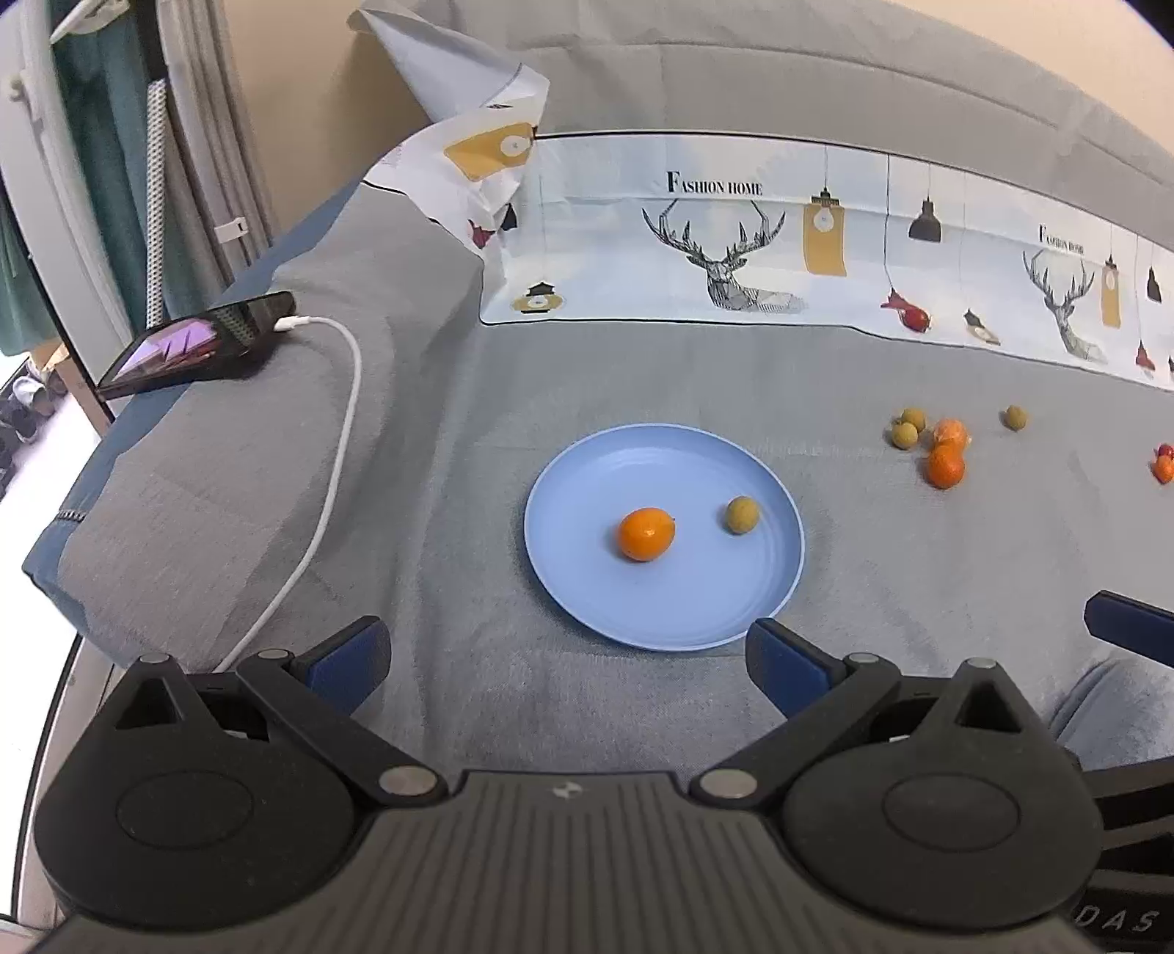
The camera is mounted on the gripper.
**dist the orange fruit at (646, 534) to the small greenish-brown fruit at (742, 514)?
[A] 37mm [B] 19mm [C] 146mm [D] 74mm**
[D] 74mm

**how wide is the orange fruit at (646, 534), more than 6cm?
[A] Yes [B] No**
[B] No

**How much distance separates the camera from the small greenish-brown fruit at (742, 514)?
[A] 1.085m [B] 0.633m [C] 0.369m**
[C] 0.369m

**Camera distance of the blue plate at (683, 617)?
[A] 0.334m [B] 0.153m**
[A] 0.334m

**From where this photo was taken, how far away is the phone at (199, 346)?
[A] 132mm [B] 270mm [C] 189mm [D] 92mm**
[B] 270mm

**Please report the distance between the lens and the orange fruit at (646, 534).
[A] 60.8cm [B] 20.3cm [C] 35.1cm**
[C] 35.1cm

